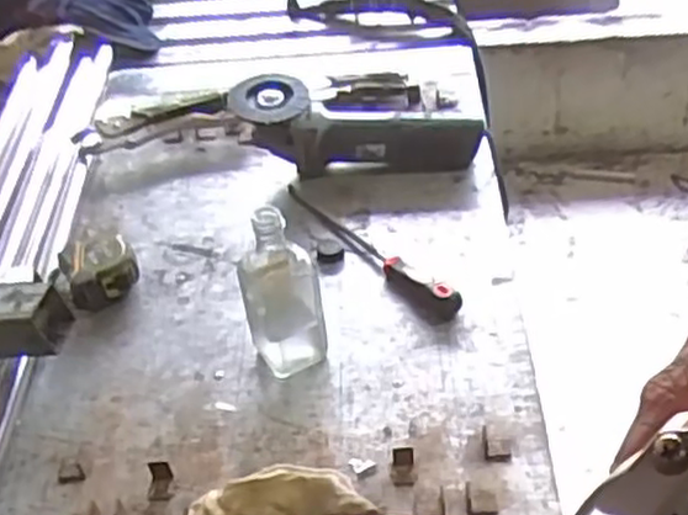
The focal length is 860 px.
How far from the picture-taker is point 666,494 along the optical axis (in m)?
0.186

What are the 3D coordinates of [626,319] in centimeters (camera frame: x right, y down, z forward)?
(69.5, 15.3, 206.1)

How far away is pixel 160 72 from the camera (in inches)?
52.93

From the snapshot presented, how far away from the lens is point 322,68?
1.283 m

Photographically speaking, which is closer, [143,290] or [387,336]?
[387,336]

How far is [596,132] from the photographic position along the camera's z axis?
7.759 feet

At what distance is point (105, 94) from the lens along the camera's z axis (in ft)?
4.256

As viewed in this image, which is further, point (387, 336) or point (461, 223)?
point (461, 223)

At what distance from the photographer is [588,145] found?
237.9 cm

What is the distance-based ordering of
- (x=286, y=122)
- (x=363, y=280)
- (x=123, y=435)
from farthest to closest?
(x=286, y=122), (x=363, y=280), (x=123, y=435)

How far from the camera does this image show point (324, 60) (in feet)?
4.276

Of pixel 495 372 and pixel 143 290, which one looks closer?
pixel 495 372

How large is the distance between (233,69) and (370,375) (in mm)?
681

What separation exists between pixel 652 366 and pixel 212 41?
1230 millimetres

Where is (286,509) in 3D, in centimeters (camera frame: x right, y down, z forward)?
(-4.8, 20.9, 69.1)

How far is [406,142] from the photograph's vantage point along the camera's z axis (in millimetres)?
1053

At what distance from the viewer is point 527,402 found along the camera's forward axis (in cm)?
78.7

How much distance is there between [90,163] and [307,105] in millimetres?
300

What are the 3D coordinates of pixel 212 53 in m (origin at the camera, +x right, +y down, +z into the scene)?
(-0.200, -0.308, 1.392)

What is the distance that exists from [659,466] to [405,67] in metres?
1.094

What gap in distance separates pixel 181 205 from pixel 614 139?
1.617 metres

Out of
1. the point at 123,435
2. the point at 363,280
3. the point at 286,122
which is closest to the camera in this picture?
the point at 123,435

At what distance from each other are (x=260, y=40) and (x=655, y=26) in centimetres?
128.7
